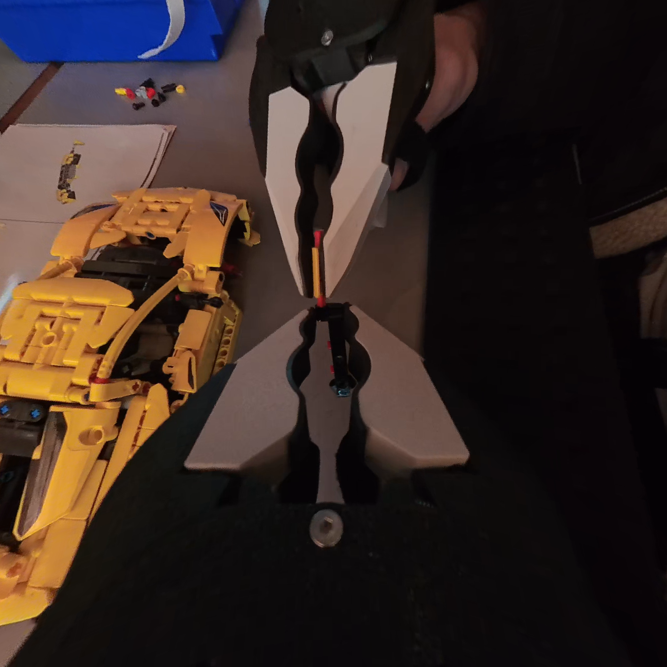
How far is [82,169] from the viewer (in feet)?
0.911

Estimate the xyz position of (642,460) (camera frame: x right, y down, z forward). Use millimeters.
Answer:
(191, 78, 173)

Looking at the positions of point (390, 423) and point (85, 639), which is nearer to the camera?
point (85, 639)

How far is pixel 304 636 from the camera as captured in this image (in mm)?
39

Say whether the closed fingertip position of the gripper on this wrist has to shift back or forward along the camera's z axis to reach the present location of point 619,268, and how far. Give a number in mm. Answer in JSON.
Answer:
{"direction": "forward", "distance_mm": 91}

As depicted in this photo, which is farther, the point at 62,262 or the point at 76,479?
the point at 62,262

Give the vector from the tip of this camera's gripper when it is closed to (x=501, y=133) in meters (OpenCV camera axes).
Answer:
(0.137, -0.148, 0.075)

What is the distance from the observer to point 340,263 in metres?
0.134

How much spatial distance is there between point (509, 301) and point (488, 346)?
3.4cm

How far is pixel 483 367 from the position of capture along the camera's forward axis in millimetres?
162

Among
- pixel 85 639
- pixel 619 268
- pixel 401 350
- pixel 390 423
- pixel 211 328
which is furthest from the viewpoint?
pixel 619 268

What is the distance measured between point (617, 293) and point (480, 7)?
23.1 cm

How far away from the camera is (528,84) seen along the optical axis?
0.199 metres

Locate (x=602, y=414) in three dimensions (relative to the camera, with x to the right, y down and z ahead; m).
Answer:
(0.138, 0.042, 0.143)

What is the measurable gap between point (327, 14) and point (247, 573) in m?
0.197

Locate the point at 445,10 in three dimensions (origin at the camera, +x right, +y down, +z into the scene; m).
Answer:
(0.071, -0.203, 0.176)

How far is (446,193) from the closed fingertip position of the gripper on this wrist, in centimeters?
14.4

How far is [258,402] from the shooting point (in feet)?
0.261

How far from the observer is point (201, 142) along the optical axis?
28.2 centimetres

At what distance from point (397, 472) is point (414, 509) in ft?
0.048

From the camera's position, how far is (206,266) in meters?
0.173

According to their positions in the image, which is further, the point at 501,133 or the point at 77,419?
the point at 501,133

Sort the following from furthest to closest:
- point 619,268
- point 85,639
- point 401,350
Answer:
point 619,268 → point 401,350 → point 85,639

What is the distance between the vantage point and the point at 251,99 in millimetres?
146

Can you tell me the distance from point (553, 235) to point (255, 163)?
0.829ft

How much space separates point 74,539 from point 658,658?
243mm

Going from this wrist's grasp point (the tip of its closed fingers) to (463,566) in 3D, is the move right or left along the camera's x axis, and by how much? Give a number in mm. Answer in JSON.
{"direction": "right", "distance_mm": 21}
